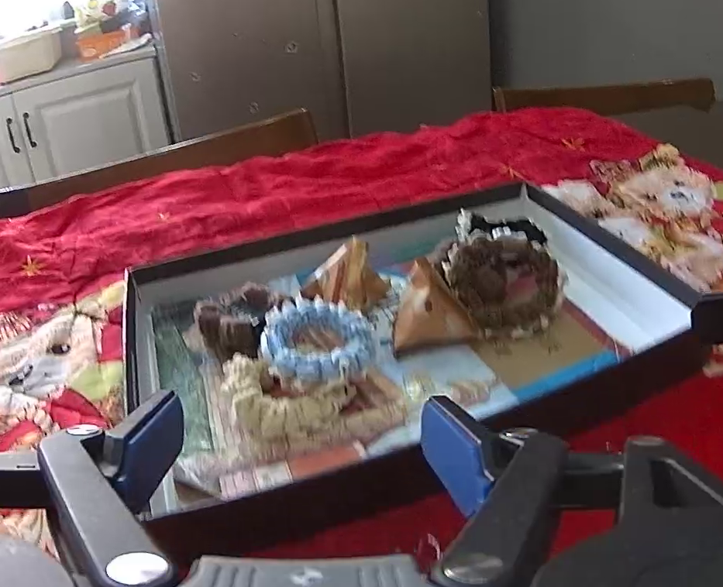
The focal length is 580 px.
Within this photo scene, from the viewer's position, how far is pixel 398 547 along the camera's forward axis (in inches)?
9.14

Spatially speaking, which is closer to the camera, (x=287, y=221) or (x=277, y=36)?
(x=287, y=221)

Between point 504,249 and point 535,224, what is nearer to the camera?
point 504,249

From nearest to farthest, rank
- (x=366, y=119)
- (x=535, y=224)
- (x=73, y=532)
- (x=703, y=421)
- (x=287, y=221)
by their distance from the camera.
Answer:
(x=73, y=532), (x=703, y=421), (x=535, y=224), (x=287, y=221), (x=366, y=119)

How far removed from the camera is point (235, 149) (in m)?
0.744

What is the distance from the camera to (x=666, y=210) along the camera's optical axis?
47.5cm

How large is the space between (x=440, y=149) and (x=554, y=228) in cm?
24.1

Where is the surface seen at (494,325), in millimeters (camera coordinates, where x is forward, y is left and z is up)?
(338, -79, -19)

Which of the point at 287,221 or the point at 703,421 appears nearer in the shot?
the point at 703,421

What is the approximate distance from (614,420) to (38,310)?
1.344ft

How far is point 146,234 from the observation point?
1.598 feet

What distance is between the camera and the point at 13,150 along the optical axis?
1490mm

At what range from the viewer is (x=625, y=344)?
32.5 centimetres

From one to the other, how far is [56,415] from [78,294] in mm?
145

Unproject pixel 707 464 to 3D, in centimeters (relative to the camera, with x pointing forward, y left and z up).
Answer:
(24.7, -17.8, -8.8)

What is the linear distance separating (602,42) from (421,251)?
1138 mm

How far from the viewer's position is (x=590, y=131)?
651mm

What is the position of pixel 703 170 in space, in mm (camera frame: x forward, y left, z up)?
(533, -371, 126)

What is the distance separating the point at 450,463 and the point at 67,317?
358mm

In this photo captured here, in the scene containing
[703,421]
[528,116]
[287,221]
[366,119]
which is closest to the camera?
[703,421]

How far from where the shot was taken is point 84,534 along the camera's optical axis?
65 millimetres

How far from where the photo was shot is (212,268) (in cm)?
39.2

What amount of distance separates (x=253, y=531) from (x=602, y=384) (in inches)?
6.86
